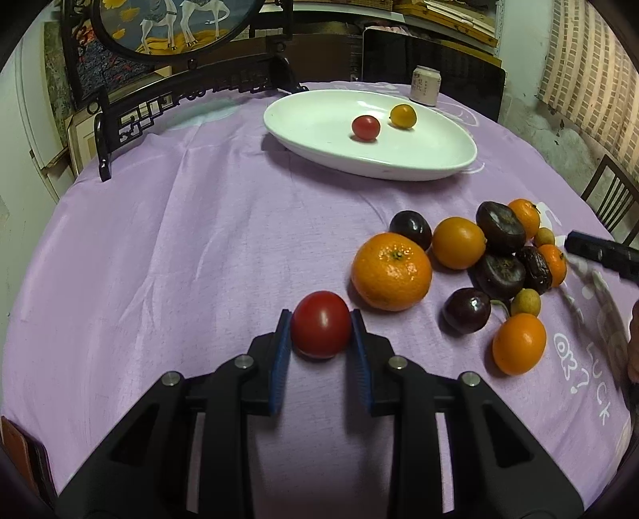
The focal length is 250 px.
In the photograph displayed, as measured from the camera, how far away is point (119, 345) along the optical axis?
11.0cm

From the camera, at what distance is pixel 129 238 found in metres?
0.168

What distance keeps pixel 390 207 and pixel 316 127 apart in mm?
165

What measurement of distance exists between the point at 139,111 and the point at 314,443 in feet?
1.552

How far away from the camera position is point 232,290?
14.0 cm

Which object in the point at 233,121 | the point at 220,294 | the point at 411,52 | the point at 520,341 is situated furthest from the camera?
the point at 411,52

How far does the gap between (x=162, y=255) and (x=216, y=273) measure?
0.053m

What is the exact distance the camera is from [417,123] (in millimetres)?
309

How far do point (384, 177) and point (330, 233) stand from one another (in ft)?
0.238

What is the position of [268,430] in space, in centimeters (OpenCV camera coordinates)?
(-2.4, 8.4, 9.2)

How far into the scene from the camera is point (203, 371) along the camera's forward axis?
0.108 meters

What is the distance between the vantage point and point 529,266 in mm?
127

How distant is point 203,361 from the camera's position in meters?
0.111

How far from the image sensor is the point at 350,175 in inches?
8.61

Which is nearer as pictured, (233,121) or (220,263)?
(220,263)

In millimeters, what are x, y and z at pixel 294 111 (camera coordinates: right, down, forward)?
(-34, -189, 289)

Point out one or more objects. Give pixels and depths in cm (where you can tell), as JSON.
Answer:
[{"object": "small red tomato", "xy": [365, 128], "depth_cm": 24.5}, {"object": "white oval plate", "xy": [319, 146]}, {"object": "yellow fruit", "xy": [403, 116], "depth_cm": 28.2}, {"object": "chair", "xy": [611, 199]}, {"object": "dark carved wooden stand", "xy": [120, 119]}, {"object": "large mandarin", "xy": [391, 272], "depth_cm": 11.7}]

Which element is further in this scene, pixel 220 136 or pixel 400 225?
pixel 220 136
